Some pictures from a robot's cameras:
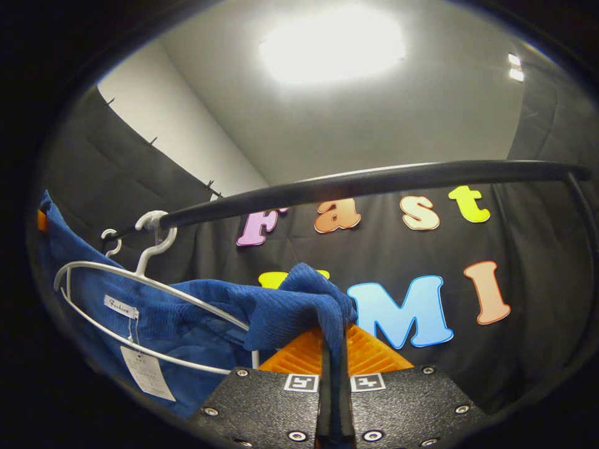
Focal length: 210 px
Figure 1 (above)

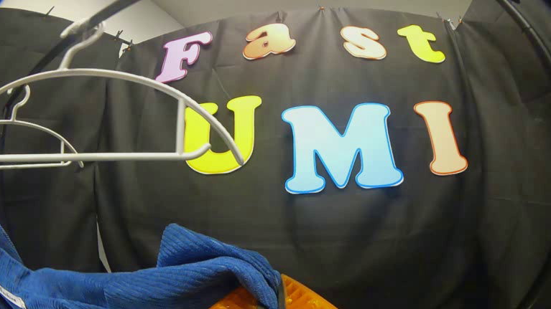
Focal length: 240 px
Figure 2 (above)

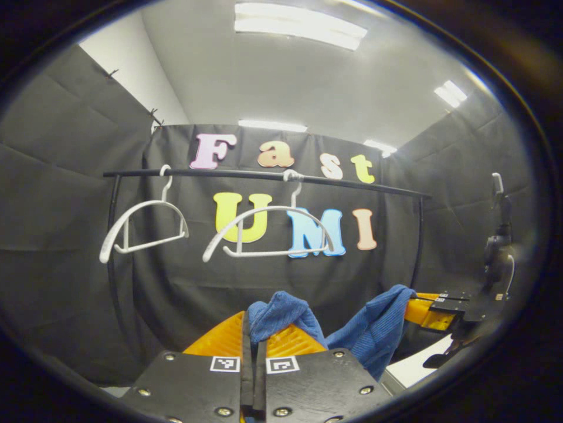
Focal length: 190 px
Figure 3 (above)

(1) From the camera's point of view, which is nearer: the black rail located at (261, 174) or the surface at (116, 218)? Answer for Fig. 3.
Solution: the black rail located at (261, 174)
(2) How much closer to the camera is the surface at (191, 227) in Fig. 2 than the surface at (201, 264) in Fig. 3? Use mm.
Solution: 148 millimetres
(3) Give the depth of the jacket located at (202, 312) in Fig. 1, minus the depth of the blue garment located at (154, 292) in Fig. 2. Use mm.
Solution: 67 millimetres
